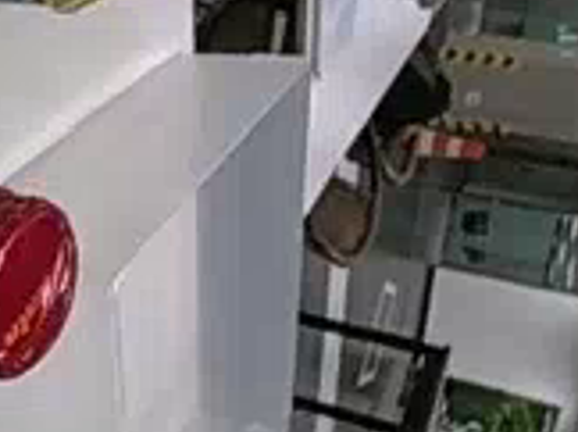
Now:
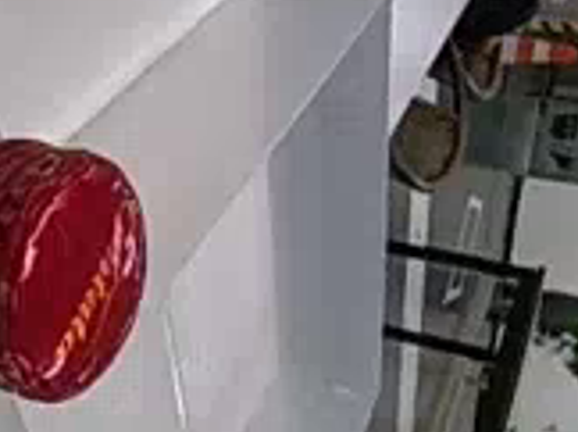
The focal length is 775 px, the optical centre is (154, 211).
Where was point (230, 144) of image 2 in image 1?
[170, 172]
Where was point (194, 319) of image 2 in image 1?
[125, 343]
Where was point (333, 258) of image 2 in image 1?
[252, 299]
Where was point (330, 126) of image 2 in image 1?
[254, 177]
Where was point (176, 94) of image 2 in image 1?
[125, 131]
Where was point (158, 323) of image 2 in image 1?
[106, 302]
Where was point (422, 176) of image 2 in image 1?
[338, 249]
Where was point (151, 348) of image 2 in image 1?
[98, 326]
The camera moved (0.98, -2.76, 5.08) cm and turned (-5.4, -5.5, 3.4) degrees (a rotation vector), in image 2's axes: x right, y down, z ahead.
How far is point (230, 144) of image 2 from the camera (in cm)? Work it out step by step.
In image 1: (170, 172)
Lens distortion: small
Corrected for the turn = (170, 172) rotated by (5.4, 5.5, -3.4) degrees = (241, 95)
Shift in y = 95 - 144 = -49 px
Pixels from centre = 95 - 211 = -116 px
Depth = (focal length * move down - pixels from centre * move ahead) / shift = (775 * (-2.76) - (-116) * 5.08) / (-49) = (-2139 - (-589.28)) / (-49) = -1549.72 / (-49) = 31.6 cm
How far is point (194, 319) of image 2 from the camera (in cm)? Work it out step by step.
In image 1: (125, 343)
Lens distortion: small
Corrected for the turn = (125, 343) rotated by (5.4, 5.5, -3.4) degrees = (205, 268)
Shift in y = 268 - 319 = -51 px
Pixels from centre = 268 - 211 = 57 px
Depth = (focal length * move down - pixels from centre * move ahead) / shift = (775 * (-2.76) - 57 * 5.08) / (-51) = (-2139 - 289.56) / (-51) = -2428.56 / (-51) = 47.6 cm
